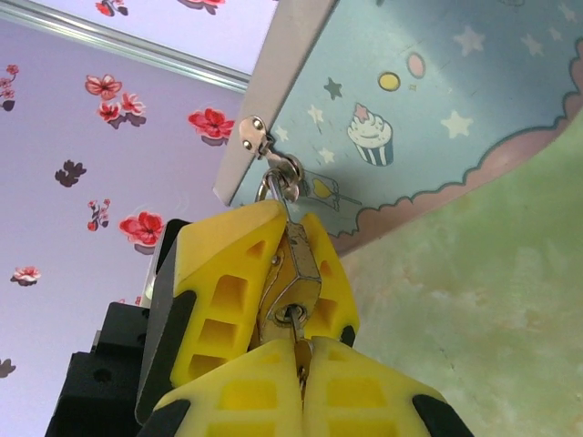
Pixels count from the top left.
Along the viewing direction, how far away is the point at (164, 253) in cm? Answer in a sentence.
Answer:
In camera coordinates, the point at (164, 253) has a depth of 18.1 cm.
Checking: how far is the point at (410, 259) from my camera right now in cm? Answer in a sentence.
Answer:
From the viewpoint of this photo, the point at (410, 259) is 24.5 cm away.
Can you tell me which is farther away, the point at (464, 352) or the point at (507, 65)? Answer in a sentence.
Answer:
Depth comparison of the point at (464, 352) and the point at (507, 65): the farther is the point at (464, 352).
